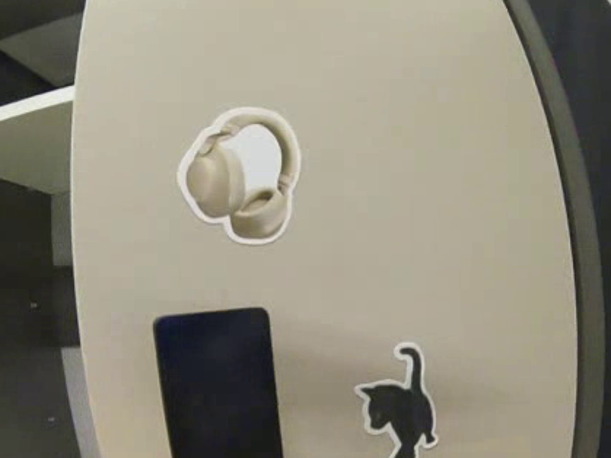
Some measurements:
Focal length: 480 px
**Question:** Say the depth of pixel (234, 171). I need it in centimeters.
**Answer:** 16.1cm

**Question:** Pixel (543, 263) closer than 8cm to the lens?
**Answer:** No

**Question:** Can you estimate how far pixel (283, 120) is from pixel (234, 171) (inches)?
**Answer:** 1.1in

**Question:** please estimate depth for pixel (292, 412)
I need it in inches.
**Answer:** 5.9in

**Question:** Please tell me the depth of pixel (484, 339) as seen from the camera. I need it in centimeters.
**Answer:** 16.9cm

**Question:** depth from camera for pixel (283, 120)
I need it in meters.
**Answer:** 0.168m

